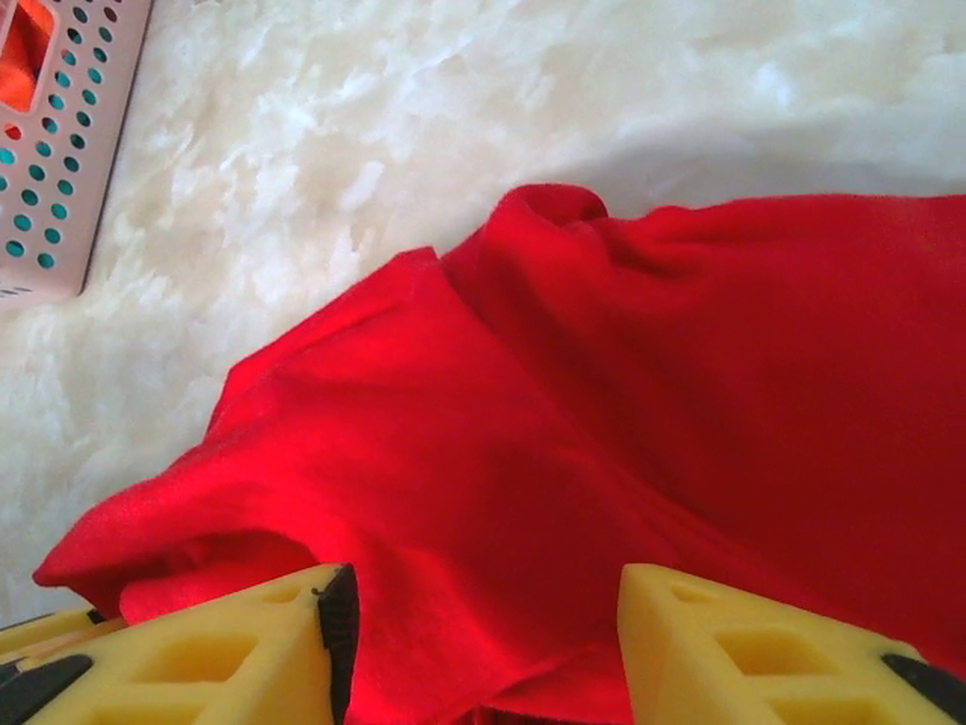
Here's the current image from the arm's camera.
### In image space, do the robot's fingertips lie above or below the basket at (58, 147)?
below

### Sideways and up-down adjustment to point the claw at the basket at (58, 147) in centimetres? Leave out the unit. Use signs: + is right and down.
[-23.4, -4.2]

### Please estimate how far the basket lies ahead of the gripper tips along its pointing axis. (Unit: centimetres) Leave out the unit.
27.7

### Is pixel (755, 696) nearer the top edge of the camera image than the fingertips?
no

